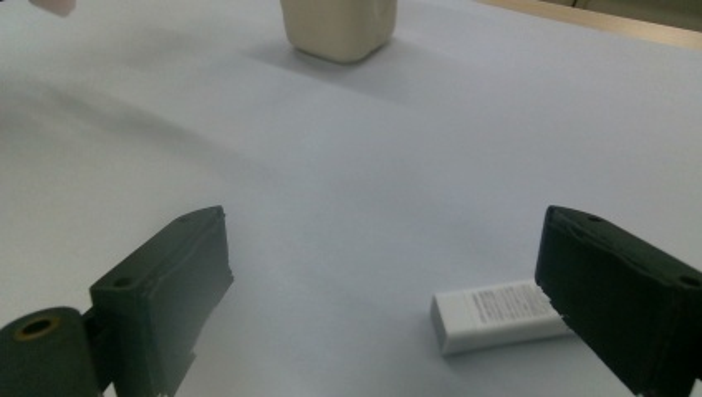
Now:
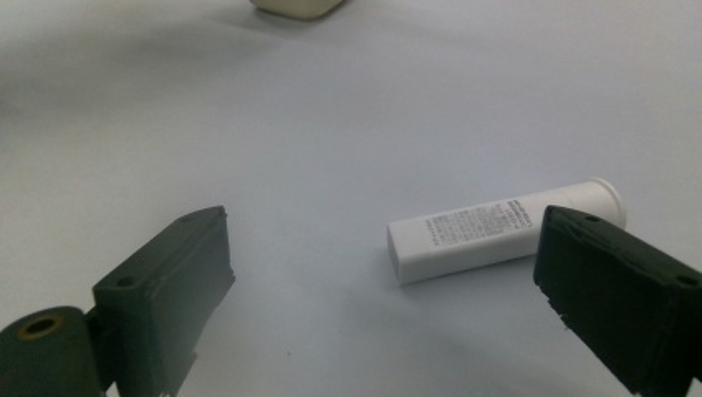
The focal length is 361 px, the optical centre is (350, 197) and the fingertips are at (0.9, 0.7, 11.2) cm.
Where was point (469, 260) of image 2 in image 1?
[513, 336]
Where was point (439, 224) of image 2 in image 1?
[485, 300]
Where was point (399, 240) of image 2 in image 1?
[447, 313]
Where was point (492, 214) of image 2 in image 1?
[537, 293]
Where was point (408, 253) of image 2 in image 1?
[455, 328]
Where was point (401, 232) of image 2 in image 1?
[448, 304]
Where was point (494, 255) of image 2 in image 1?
[539, 332]
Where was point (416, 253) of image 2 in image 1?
[463, 329]
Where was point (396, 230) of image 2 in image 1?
[443, 302]
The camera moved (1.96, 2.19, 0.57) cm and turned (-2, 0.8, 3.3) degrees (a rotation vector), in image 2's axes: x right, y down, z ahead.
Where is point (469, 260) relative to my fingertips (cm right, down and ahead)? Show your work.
Same point in image 1: (513, 336)
Lens distortion: small
Corrected for the turn = (513, 336) rotated by (2, -0.8, -3.3) degrees = (512, 312)
Parallax in y = 312 - 260 = 52 px
Pixels from centre = 312 - 197 = 115 px
Depth = (focal length · move down - pixels from centre · move ahead) / parallax = (361 · 2.19 - 115 · 0.57) / 52 = (790.59 - 65.55) / 52 = 725.04 / 52 = 13.9 cm
Right of the camera = (x - centre x) · depth / focal length = (469 - 350) · 13.9 / 361 = 4.6 cm
Down from the camera = (y - centre y) · depth / focal length = (260 - 197) · 13.9 / 361 = 2.4 cm
From the fingertips = (right, down, depth) - fingertips = (4.6, 2.4, 13.9) - (0.9, 0.7, 11.2) = (3.7, 1.7, 2.7) cm
Would closing now pinch that exact spot? no
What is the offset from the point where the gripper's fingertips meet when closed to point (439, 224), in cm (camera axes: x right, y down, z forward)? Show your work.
Same point in image 1: (485, 300)
Lens distortion: small
Corrected for the turn = (485, 300) rotated by (2, -0.8, -3.3) degrees = (483, 278)
Parallax in y = 278 - 224 = 54 px
Pixels from centre = 278 - 197 = 81 px
Depth = (focal length · move down - pixels from centre · move ahead) / parallax = (361 · 2.19 - 81 · 0.57) / 54 = (790.59 - 46.17) / 54 = 744.42 / 54 = 13.8 cm
Right of the camera = (x - centre x) · depth / focal length = (439 - 350) · 13.8 / 361 = 3.4 cm
Down from the camera = (y - centre y) · depth / focal length = (224 - 197) · 13.8 / 361 = 1.0 cm
From the fingertips = (right, down, depth) - fingertips = (3.4, 1.0, 13.8) - (0.9, 0.7, 11.2) = (2.5, 0.3, 2.6) cm
Would closing now pinch that exact spot? no
